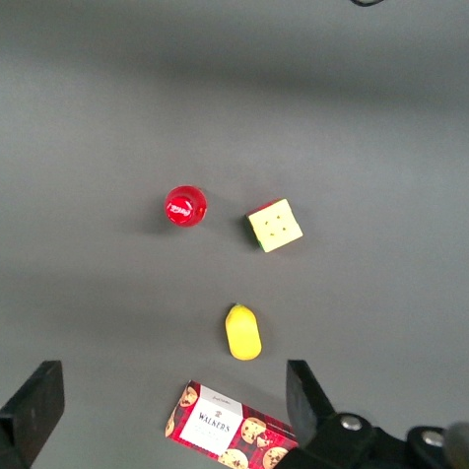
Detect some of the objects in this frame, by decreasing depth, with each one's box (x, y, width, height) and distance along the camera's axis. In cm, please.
1. yellow plastic object: [226, 304, 36, 57]; 51.8 cm
2. yellow foam block: [247, 199, 56, 53]; 51.1 cm
3. red round container: [165, 185, 42, 42]; 40.1 cm

